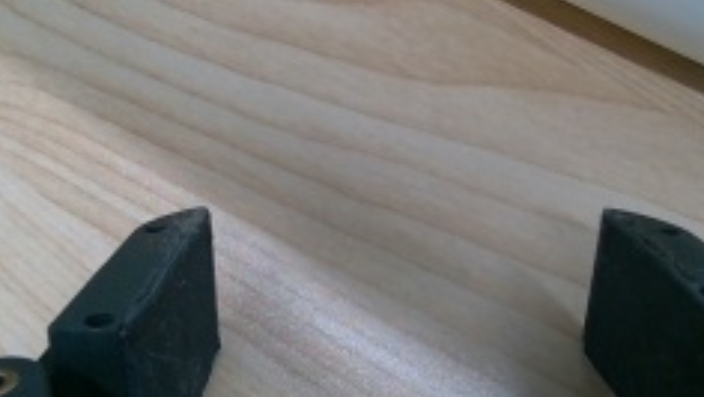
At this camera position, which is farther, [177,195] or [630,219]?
[177,195]

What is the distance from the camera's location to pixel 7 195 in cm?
11.9

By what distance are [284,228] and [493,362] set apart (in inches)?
1.68

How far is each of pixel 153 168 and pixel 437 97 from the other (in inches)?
2.25

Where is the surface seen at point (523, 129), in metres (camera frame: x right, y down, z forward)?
(0.034, -0.013, 0.128)

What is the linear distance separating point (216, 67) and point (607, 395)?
9.7 cm

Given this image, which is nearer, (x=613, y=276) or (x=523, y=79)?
(x=613, y=276)

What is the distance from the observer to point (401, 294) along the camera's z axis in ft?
0.358

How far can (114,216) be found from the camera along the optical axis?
11.7 cm

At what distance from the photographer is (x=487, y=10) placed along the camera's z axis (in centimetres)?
14.5

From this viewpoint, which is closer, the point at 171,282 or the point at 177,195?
the point at 171,282

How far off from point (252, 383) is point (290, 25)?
78mm

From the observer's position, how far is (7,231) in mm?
115

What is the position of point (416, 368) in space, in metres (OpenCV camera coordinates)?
(0.010, 0.027, 0.102)

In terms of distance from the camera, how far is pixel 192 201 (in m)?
0.119

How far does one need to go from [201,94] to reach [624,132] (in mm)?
84

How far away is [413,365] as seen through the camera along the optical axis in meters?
0.103

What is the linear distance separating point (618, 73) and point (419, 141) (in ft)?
0.150

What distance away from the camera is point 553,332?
0.105 metres

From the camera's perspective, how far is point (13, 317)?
107 millimetres

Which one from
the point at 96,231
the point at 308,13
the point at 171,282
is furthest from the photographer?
the point at 308,13

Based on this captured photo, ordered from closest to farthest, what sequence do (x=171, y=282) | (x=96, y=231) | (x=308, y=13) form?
1. (x=171, y=282)
2. (x=96, y=231)
3. (x=308, y=13)

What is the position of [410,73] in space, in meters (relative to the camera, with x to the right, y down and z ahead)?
(0.012, -0.026, 0.135)
